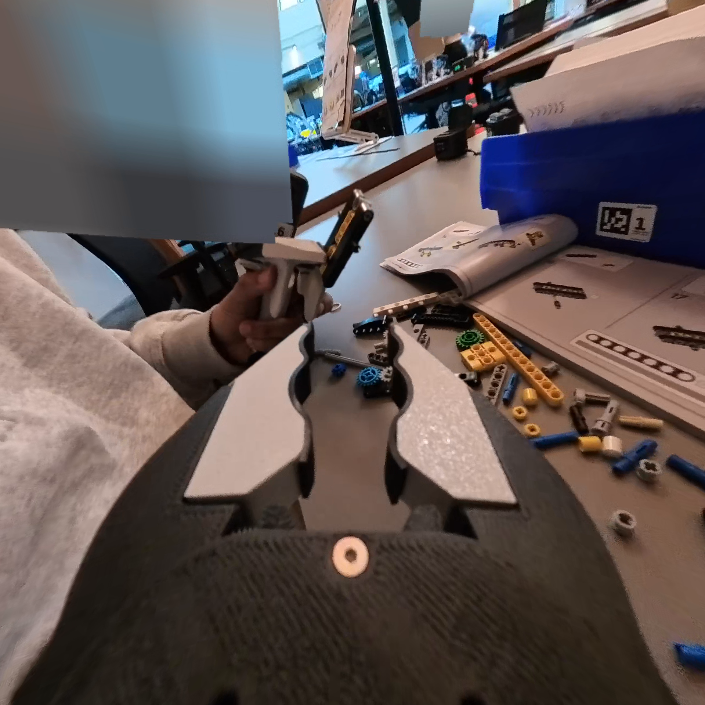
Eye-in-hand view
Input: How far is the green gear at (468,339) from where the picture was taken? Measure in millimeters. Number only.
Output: 235
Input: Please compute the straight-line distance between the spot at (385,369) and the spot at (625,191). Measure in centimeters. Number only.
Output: 22.8
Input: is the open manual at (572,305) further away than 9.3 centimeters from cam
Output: yep
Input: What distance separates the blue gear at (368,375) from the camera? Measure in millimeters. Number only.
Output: 249
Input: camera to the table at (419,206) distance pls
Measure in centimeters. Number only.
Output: 53.9
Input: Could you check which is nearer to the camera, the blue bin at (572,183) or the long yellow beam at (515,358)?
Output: long yellow beam
